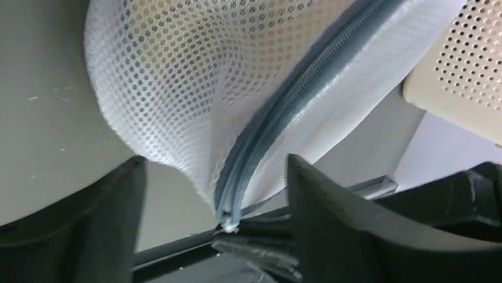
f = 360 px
<question>Is the blue-grey zip at column 318, row 64 to the left or right of the laundry bag at column 216, row 33 in the image?</question>
<answer>Right.</answer>
<question>Moving forward 0.02 m, would the gripper's fingertips go farther than the laundry bag at column 216, row 33?</question>
<answer>No.</answer>
